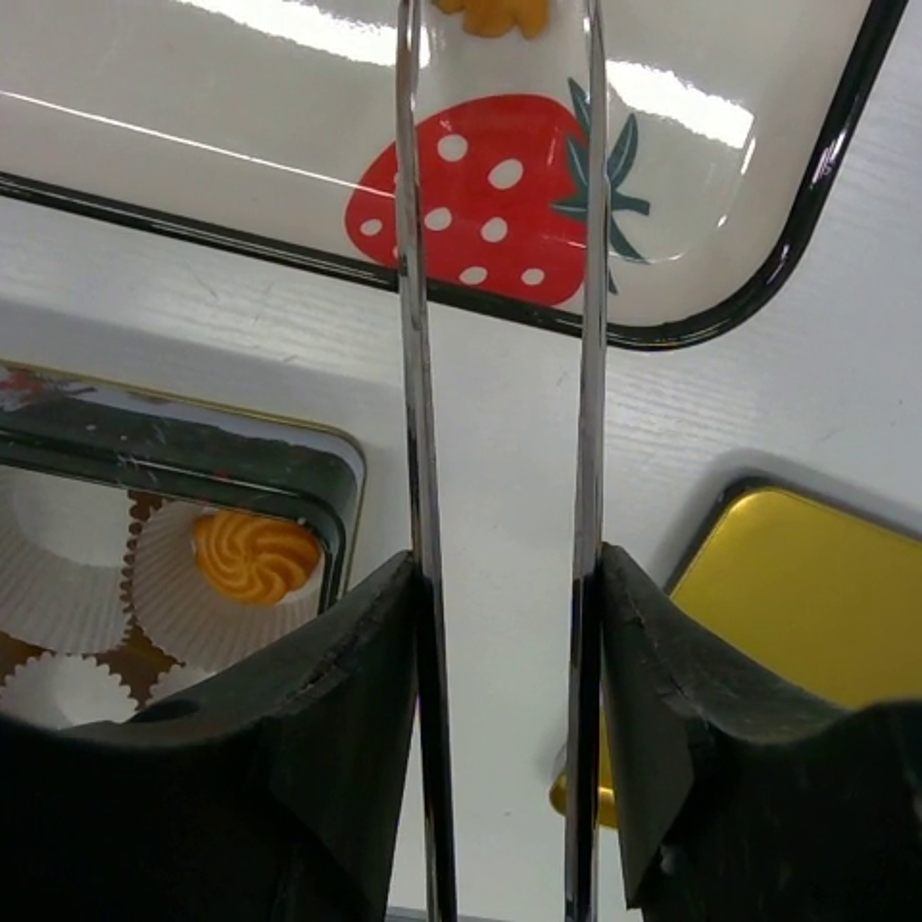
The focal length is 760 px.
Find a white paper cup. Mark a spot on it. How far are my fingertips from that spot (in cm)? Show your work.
Where the fingertips would meet: pixel (510, 565), depth ≈ 14.9 cm
White paper cup: pixel (58, 692), depth ≈ 26.2 cm
Ahead = object depth - fingertip depth = 26.2 - 14.9 = 11.3 cm
Right of the fingertips ≈ -16.2 cm
Down from the fingertips ≈ 6.0 cm
Distance = √(ahead² + right² + down²) = √(11.3² + (-16.2)² + 6.0²) = 20.6 cm
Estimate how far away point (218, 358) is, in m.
0.240
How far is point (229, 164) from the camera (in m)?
0.211
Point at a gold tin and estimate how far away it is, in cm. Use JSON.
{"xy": [855, 609], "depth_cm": 29.5}
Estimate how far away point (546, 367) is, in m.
0.246
